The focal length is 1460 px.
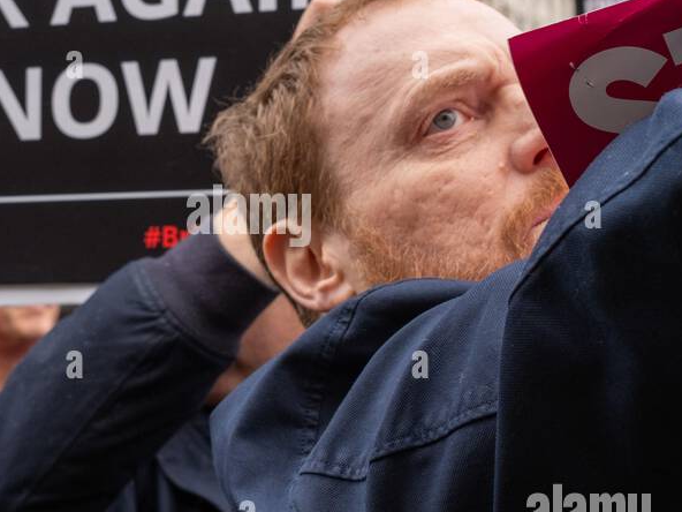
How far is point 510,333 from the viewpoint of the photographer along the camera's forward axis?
1002 mm

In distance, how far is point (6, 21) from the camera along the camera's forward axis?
8.38 feet

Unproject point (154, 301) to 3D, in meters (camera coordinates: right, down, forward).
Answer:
(-0.28, 0.07, 2.16)

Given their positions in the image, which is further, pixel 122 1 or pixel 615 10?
pixel 122 1

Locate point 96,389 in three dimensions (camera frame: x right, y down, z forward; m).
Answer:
(-0.37, 0.20, 2.18)

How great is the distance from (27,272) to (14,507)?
1.43 ft

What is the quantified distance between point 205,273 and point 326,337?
2.66 feet

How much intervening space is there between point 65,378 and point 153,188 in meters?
0.42

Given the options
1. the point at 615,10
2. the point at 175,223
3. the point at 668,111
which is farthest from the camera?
the point at 175,223

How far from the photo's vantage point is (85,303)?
2278 millimetres

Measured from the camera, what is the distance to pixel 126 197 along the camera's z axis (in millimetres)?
2496

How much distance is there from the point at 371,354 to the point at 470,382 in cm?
26

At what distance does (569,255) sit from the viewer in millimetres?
984

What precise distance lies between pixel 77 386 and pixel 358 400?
1.04 m

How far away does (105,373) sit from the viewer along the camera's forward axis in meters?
2.17

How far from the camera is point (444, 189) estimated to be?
1.56 meters

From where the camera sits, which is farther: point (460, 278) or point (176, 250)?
point (176, 250)

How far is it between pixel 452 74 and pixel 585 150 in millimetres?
361

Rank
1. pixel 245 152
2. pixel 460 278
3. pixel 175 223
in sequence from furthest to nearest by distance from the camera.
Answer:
pixel 175 223 > pixel 245 152 > pixel 460 278

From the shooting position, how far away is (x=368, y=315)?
1.32 meters

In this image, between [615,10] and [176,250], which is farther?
[176,250]

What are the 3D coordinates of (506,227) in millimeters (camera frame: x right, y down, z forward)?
(170, -29, 1529)

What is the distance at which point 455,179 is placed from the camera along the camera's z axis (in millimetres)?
1565
